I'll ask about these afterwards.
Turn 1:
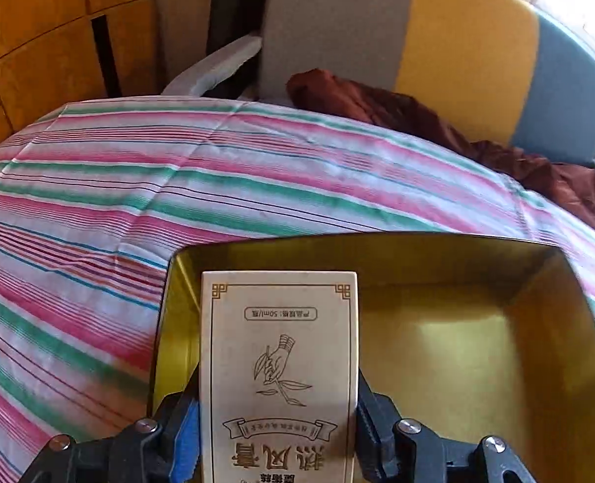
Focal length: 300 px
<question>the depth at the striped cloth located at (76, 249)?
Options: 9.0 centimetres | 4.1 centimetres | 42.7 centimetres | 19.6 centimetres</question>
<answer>19.6 centimetres</answer>
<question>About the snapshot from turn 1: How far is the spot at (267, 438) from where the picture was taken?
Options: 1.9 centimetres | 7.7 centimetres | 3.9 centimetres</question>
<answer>7.7 centimetres</answer>
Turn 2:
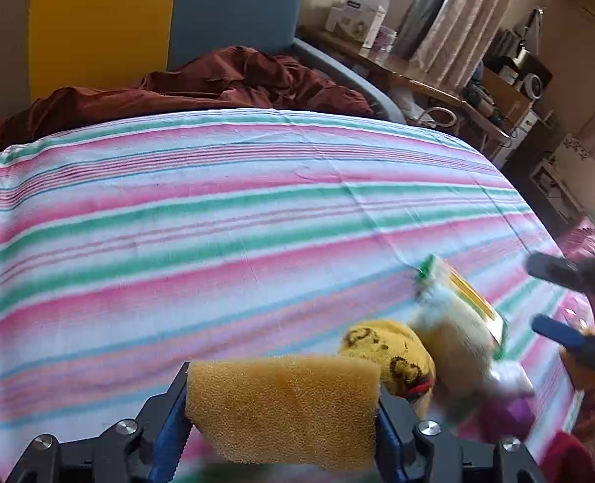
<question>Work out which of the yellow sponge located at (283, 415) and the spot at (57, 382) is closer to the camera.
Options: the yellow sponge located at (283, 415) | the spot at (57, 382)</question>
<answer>the yellow sponge located at (283, 415)</answer>
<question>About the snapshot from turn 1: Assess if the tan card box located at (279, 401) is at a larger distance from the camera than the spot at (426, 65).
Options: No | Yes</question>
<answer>No</answer>
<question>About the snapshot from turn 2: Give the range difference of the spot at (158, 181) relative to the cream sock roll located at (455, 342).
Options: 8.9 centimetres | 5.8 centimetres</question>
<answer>5.8 centimetres</answer>
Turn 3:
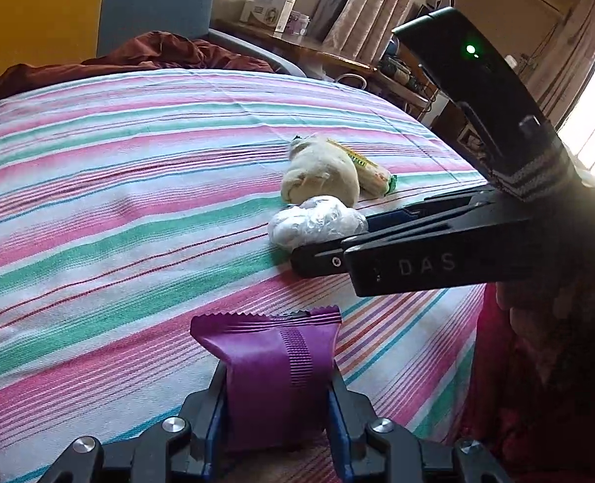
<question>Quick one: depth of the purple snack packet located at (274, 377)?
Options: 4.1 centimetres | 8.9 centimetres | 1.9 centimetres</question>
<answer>8.9 centimetres</answer>
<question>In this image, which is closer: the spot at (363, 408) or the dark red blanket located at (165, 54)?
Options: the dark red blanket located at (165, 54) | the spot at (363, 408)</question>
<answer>the spot at (363, 408)</answer>
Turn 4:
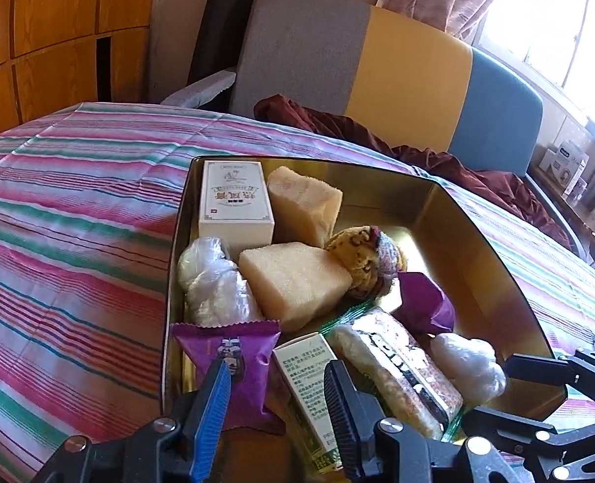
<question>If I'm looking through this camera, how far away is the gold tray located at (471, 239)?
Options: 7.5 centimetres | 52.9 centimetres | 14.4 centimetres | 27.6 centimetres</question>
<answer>27.6 centimetres</answer>
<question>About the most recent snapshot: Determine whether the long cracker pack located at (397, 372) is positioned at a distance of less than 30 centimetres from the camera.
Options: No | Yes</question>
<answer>Yes</answer>
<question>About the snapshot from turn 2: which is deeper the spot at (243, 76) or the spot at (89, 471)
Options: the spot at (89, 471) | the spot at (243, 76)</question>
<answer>the spot at (243, 76)</answer>
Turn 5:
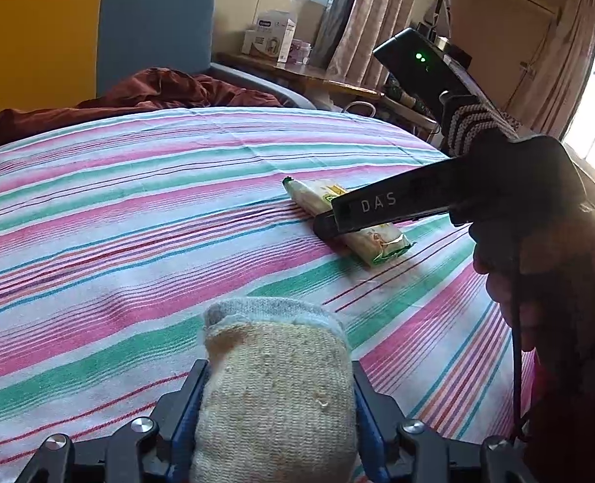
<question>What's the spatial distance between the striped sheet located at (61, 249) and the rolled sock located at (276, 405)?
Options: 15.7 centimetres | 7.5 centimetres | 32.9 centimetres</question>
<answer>15.7 centimetres</answer>
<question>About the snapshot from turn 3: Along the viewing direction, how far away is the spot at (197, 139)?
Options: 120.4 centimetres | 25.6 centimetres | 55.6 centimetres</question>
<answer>25.6 centimetres</answer>
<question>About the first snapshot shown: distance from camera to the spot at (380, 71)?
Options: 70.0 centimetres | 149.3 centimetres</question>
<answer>70.0 centimetres</answer>
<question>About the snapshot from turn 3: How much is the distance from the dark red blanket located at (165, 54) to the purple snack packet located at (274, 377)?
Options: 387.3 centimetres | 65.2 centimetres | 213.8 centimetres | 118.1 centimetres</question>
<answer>65.2 centimetres</answer>
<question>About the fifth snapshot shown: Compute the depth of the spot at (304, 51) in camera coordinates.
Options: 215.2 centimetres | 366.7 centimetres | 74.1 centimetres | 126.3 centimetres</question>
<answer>126.3 centimetres</answer>
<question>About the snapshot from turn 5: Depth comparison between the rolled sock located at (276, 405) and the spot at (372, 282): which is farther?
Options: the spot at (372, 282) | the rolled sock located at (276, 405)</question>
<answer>the spot at (372, 282)</answer>
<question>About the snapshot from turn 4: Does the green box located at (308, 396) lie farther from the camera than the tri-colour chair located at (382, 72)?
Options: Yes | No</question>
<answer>No</answer>
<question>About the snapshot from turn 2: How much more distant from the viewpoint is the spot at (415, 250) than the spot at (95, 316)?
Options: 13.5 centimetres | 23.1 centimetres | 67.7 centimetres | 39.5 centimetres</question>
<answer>13.5 centimetres</answer>
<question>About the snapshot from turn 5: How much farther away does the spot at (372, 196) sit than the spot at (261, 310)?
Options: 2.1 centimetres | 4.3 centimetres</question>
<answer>4.3 centimetres</answer>
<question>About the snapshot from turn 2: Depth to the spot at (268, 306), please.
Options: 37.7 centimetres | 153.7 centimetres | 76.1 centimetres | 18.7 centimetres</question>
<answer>18.7 centimetres</answer>
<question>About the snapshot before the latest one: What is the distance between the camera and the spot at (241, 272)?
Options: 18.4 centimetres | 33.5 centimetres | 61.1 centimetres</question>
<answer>18.4 centimetres</answer>
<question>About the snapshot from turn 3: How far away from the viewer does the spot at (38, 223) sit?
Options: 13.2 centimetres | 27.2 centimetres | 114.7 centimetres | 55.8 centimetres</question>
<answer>13.2 centimetres</answer>
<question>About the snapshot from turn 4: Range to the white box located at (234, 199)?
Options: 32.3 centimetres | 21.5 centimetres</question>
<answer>21.5 centimetres</answer>
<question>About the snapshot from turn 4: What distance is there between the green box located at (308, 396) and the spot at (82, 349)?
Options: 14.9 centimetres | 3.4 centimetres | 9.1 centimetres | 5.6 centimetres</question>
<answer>14.9 centimetres</answer>
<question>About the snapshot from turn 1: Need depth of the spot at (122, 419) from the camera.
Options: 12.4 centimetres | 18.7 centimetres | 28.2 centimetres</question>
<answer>12.4 centimetres</answer>
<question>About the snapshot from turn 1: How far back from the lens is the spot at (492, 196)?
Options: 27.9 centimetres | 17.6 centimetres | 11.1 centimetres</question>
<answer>27.9 centimetres</answer>
